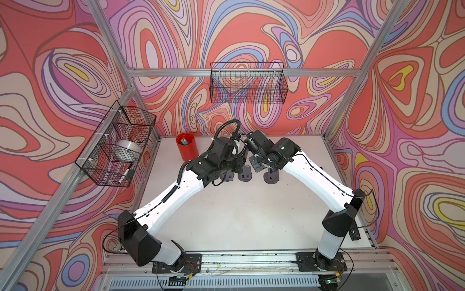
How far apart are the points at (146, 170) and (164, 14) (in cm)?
81.5
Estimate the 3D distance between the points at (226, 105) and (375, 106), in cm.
76.3
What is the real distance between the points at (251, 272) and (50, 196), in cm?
74.9
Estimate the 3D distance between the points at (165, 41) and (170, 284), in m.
1.059
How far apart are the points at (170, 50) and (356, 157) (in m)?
1.110
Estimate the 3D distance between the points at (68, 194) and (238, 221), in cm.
65.4
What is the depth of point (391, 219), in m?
0.755
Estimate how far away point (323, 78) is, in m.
0.963
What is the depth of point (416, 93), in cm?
64.6
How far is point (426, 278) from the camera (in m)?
0.629
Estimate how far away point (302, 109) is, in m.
1.118
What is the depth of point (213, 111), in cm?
111.6
